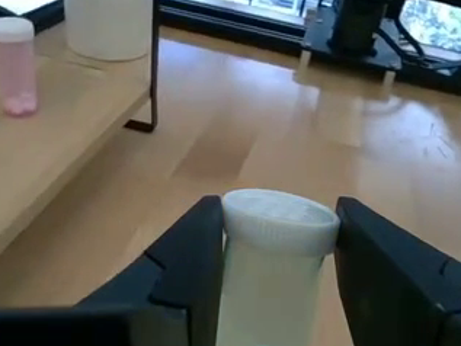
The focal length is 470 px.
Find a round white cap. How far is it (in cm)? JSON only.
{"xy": [274, 220], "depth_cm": 9.1}
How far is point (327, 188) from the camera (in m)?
0.38
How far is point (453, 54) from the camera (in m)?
0.63
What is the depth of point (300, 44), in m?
0.60
